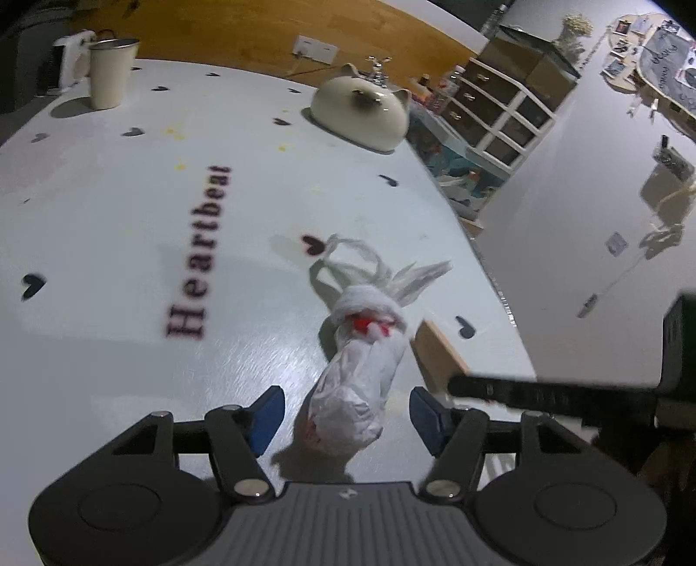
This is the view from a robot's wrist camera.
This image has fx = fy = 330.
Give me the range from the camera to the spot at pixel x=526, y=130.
82.1 centimetres
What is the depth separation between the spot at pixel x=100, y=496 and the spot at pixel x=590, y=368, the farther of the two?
64.5 centimetres
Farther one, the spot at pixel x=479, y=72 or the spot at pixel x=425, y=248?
the spot at pixel x=479, y=72
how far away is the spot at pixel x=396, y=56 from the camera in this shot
101.2 centimetres
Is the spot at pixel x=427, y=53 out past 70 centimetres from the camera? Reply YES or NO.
YES
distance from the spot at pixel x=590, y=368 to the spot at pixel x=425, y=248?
68.6 centimetres
